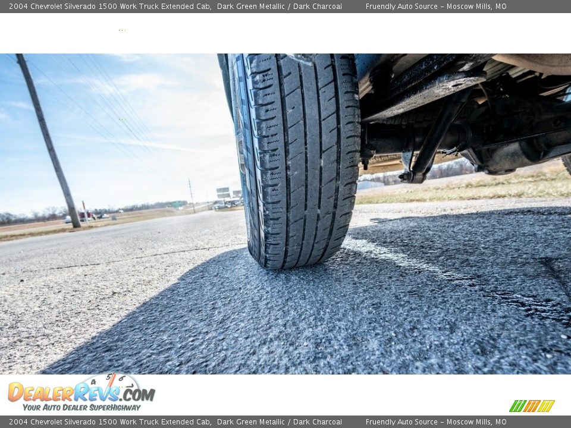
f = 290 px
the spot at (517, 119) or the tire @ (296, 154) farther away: spot at (517, 119)
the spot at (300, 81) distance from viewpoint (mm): 795
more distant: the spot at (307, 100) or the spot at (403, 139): spot at (403, 139)
